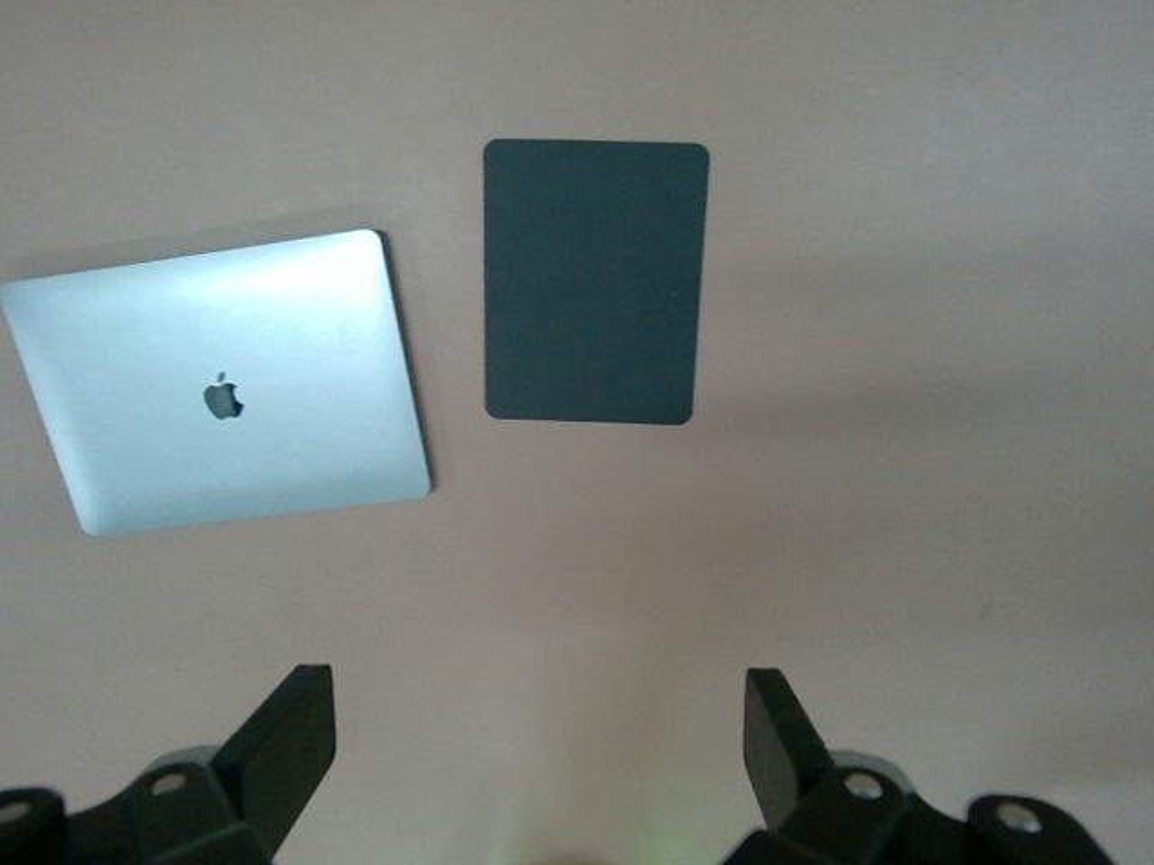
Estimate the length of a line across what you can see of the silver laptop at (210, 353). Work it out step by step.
True size: about 21.3 cm
Opposite edges: (196, 256), (235, 518)
Apparent size = sqrt((235 - 196)^2 + (518 - 256)^2) = 265 px
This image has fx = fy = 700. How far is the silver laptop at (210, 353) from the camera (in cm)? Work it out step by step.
Distance from the camera = focal length * true size / apparent size = 700 * 21.3 / 265 = 56.3 cm
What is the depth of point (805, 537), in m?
0.583
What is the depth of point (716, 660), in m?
0.616
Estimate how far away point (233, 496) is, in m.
0.580
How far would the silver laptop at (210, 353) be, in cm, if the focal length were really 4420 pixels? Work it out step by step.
Distance from the camera = focal length * true size / apparent size = 4420 * 21.3 / 265 = 355.3 cm
